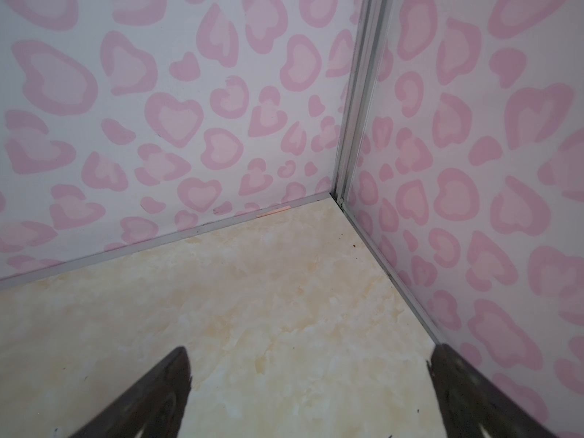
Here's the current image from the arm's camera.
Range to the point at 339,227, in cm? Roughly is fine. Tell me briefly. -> From the viewpoint of this photo, the point at 339,227 is 49 cm away.
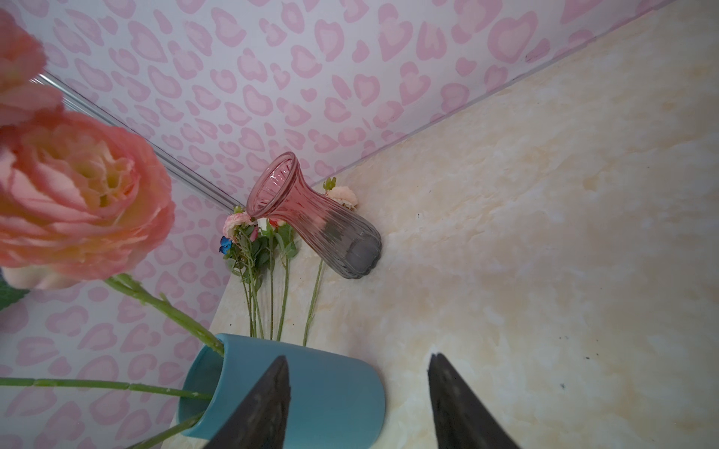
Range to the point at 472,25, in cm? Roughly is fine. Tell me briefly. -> From the viewpoint of this photo, the point at 472,25 is 43 cm away.
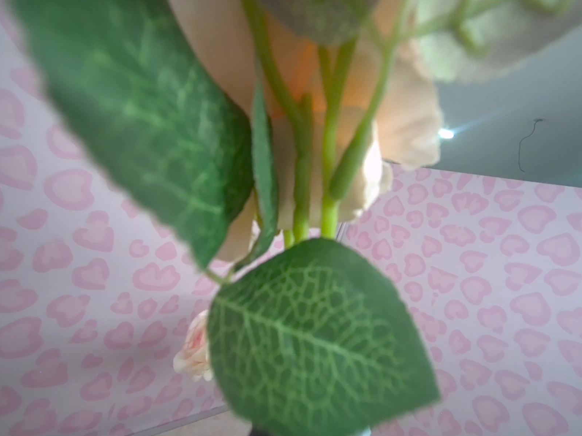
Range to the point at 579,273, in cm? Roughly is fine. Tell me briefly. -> From the viewpoint of this photo, the point at 579,273 is 57 cm away.
